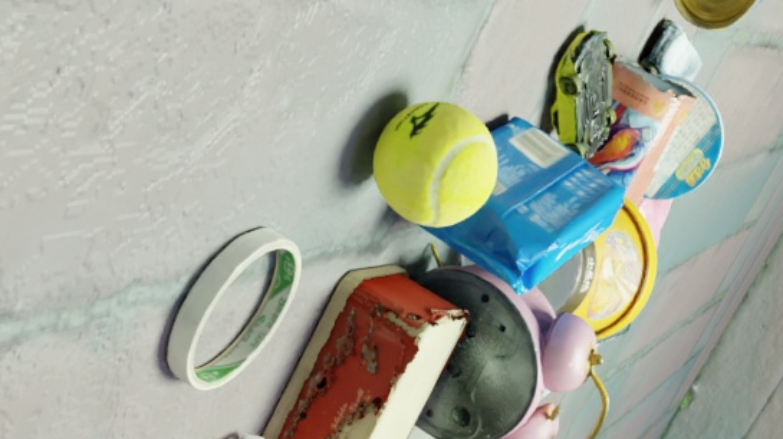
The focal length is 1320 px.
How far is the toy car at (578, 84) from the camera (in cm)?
91.0
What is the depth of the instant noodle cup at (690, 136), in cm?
108.3
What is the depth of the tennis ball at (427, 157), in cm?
68.9
